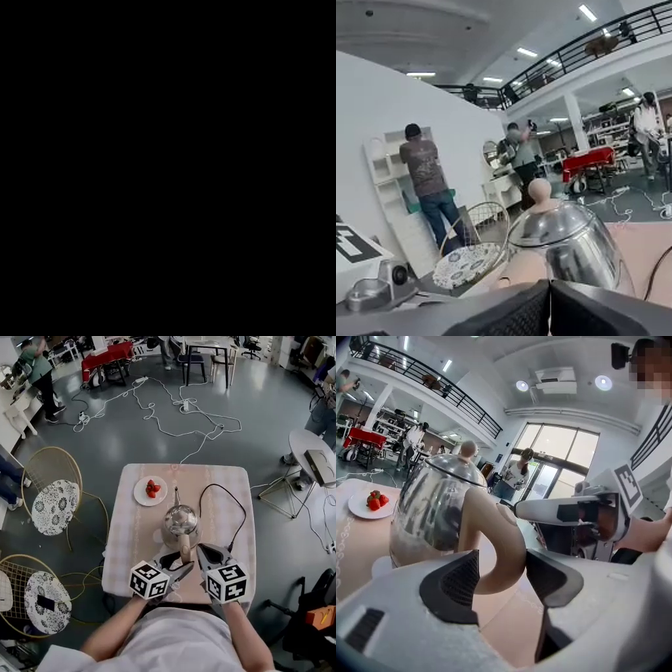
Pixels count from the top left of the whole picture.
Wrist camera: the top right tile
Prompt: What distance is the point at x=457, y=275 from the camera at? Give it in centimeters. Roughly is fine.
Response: Maybe 88 centimeters.

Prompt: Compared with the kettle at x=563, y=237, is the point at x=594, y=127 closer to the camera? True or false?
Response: false

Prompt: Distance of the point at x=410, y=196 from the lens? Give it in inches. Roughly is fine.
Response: The point at x=410, y=196 sits about 99 inches away.

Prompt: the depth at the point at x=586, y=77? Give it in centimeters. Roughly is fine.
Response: It's roughly 392 centimeters from the lens.

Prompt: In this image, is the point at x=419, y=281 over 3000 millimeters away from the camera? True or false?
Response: false

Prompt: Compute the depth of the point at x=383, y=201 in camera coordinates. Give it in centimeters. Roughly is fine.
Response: It's roughly 227 centimeters from the lens.

